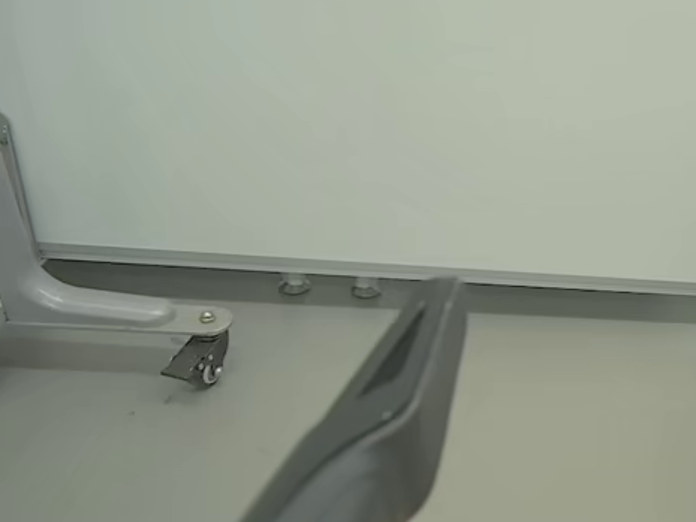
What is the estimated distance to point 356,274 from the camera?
94.1 centimetres

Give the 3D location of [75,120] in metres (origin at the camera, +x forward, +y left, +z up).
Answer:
(0.882, 0.272, 0.148)

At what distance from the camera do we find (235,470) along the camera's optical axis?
2.519ft

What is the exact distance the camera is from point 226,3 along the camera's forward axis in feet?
2.611

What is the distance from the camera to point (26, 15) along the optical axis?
2.726 ft

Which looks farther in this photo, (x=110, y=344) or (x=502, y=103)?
(x=110, y=344)

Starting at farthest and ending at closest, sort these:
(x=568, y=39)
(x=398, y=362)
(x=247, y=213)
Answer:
1. (x=247, y=213)
2. (x=568, y=39)
3. (x=398, y=362)

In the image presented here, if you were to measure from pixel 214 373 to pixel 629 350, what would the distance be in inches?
19.27

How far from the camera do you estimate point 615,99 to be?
2.571 ft

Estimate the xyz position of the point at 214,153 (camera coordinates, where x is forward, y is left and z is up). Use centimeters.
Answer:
(88.2, 13.7, 11.8)

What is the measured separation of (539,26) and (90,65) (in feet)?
1.503

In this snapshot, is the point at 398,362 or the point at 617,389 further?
the point at 617,389

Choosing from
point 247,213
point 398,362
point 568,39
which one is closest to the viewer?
point 398,362

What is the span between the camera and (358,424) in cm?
8.3

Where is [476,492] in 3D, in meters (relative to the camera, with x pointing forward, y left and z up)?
(0.719, -0.122, -0.229)

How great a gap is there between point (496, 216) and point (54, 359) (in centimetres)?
50.8

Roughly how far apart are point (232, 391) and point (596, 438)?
398mm

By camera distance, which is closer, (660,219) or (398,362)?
(398,362)

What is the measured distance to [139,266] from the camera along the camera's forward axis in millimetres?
1015

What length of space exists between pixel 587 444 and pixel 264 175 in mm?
469

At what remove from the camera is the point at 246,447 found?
0.791 meters

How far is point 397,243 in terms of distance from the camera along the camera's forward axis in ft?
2.991

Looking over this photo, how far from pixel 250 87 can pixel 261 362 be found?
1.005ft
